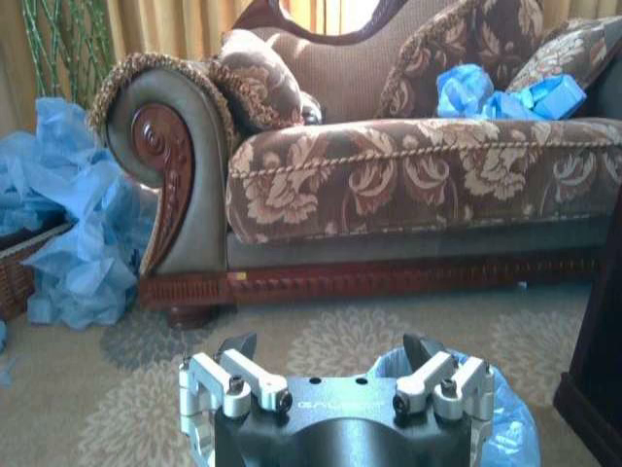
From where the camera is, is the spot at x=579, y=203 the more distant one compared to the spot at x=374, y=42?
Nope
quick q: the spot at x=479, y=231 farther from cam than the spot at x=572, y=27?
Nope
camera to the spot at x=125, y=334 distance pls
Around 101.1 centimeters
